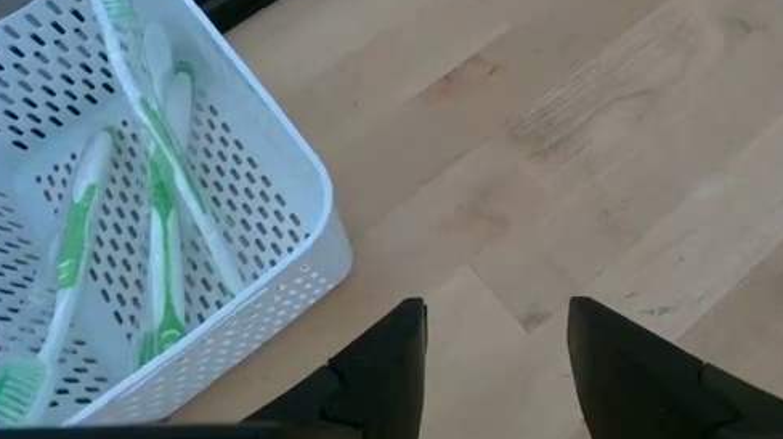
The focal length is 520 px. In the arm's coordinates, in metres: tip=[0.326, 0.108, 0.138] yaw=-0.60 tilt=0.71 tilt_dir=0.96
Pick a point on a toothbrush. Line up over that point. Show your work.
Toothbrush: pixel (18, 394)
Spot straight below the gripper: (464, 372)
Offset right in the picture ~ -0.152 m
Offset up in the picture ~ -0.014 m
Picture right, in the arm's axes = (cos(yaw), sin(yaw)) = (cos(-0.60), sin(-0.60)) = (0.825, -0.565)
Picture up, in the arm's axes = (-sin(yaw), cos(yaw)) = (0.565, 0.825)
Move = offset right * picture right + offset up * picture up = -0.152 * (0.825, -0.565) + (-0.014) * (0.565, 0.825) = (-0.133, 0.074) m
Target = tip + move = (0.326, 0.108) + (-0.133, 0.074) = (0.193, 0.182) m
Distance to move = sqrt((-0.133)**2 + 0.074**2) = 0.152 m
Lined up before moving (within 0.02 m)? 0.152 >= 0.02, so no
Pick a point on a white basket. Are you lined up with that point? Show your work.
White basket: pixel (21, 85)
Spot straight below the gripper: (464, 372)
Offset right in the picture ~ -0.224 m
Offset up in the picture ~ 0.135 m
Picture right, in the arm's axes = (cos(yaw), sin(yaw)) = (cos(-0.60), sin(-0.60)) = (0.825, -0.565)
Picture up, in the arm's axes = (-sin(yaw), cos(yaw)) = (0.565, 0.825)
Move = offset right * picture right + offset up * picture up = -0.224 * (0.825, -0.565) + 0.135 * (0.565, 0.825) = (-0.109, 0.238) m
Target = tip + move = (0.326, 0.108) + (-0.109, 0.238) = (0.217, 0.346) m
Distance to move = sqrt((-0.109)**2 + 0.238**2) = 0.262 m
Lined up (within 0.02 m)? 0.262 >= 0.02, so no
